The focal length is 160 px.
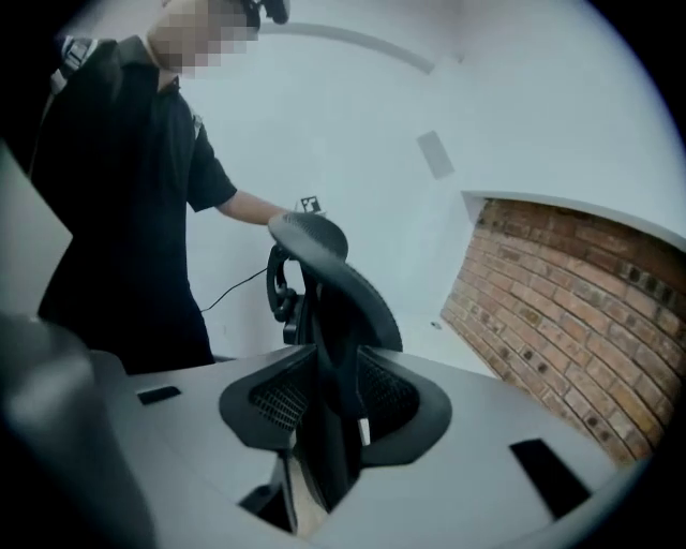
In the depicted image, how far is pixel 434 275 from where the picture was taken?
2.743 ft

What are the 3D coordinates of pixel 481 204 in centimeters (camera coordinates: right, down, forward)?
(75.5, -34.5, 66.6)

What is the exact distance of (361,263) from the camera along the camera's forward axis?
842 millimetres

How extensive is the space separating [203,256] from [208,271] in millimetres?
90

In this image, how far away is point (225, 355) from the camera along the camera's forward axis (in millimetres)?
952

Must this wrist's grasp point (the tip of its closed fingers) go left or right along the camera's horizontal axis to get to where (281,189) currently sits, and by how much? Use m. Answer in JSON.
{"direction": "left", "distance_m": 0.272}

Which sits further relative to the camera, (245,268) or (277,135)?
(245,268)

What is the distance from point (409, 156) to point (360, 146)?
0.255 m

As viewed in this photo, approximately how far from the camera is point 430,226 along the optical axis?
30.28 inches

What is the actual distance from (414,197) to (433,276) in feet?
1.439

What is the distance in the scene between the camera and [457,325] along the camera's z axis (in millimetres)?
733

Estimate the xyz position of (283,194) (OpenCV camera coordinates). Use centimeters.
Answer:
(-26.9, -35.8, 71.7)

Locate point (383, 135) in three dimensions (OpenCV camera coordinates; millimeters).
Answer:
(216, -663, 658)

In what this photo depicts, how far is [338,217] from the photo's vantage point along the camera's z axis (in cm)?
77.1

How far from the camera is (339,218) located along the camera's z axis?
0.772 metres

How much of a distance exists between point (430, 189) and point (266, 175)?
32.27 inches

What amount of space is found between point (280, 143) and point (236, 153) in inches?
8.91

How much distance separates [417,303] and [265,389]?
0.980 m

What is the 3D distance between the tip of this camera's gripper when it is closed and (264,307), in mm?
904

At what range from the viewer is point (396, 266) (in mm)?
841

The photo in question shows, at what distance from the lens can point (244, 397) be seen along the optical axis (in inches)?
1.83

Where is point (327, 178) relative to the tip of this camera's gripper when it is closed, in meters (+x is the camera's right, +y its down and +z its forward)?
(-0.051, -0.485, 0.606)

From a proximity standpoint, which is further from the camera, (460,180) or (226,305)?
(226,305)

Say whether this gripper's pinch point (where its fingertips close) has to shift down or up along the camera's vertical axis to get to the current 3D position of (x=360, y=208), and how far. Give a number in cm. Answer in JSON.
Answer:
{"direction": "up", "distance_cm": 35.0}
